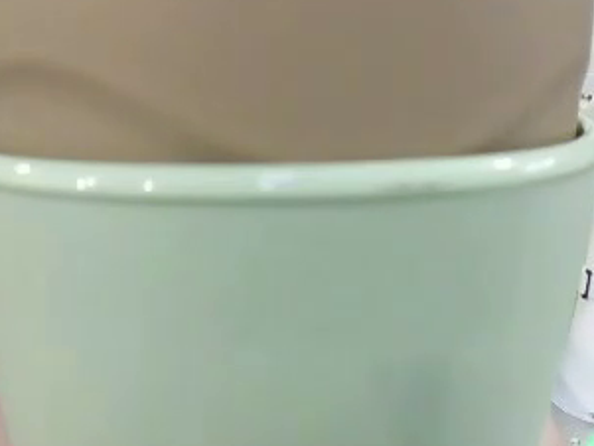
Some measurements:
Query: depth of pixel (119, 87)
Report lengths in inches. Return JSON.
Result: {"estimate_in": 2.3}
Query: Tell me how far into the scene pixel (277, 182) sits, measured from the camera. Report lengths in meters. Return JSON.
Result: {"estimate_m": 0.056}
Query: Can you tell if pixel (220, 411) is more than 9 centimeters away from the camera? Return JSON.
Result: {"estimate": false}
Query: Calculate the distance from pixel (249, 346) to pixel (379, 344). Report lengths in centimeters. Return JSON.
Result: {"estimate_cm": 1.1}
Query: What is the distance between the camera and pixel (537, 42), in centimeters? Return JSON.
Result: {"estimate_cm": 6.1}
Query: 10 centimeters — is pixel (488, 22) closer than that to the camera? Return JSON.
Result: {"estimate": true}
